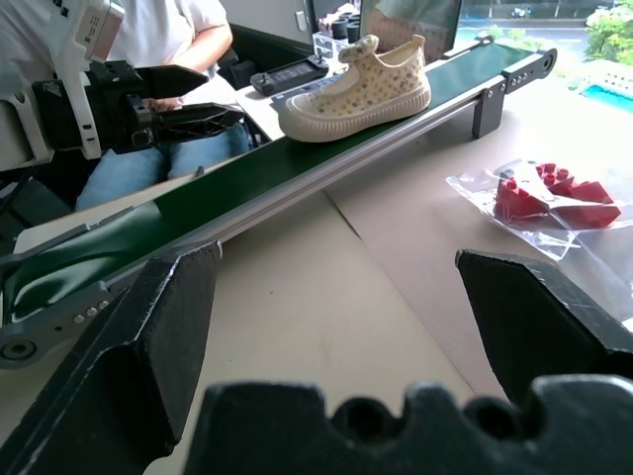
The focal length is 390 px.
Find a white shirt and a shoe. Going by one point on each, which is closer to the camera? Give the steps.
White shirt: pixel (159, 29), depth ≈ 89.4 cm
Shoe: pixel (383, 88), depth ≈ 33.4 cm
Depths: 33.4 < 89.4
Closer: shoe
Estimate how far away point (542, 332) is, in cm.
6.8
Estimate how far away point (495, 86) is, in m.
0.36
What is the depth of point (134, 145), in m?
0.32
